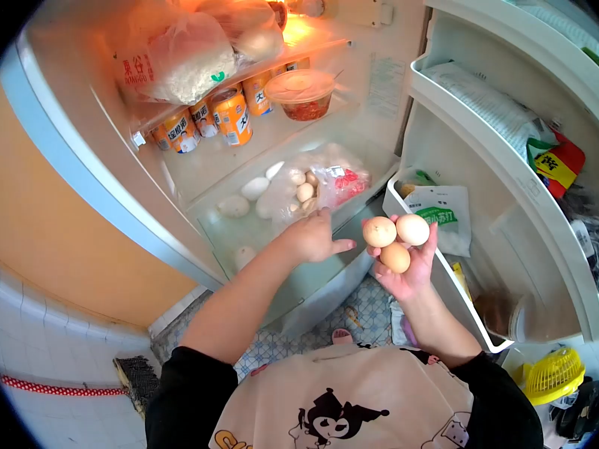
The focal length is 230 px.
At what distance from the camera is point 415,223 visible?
0.281m

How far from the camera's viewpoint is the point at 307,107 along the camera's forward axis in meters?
0.431

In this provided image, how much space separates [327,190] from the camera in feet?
1.537

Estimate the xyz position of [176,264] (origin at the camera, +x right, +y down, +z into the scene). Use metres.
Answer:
(-0.160, 0.051, 0.267)

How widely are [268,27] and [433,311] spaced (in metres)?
0.510

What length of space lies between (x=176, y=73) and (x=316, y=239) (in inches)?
12.11

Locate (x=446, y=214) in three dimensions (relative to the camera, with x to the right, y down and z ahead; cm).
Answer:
(27.8, -2.0, 37.5)

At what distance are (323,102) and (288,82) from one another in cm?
8.6

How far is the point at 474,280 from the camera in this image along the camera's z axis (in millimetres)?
379

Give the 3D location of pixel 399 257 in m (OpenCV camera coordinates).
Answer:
(0.138, 0.046, 0.299)

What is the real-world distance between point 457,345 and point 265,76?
24.71 inches

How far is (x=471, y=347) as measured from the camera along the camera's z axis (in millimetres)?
259

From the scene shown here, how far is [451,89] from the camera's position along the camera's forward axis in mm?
192

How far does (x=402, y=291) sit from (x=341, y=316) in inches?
43.31

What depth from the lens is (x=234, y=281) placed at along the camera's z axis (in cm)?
28.2

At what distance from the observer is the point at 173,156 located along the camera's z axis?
0.454 metres

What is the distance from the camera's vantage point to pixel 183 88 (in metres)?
0.240
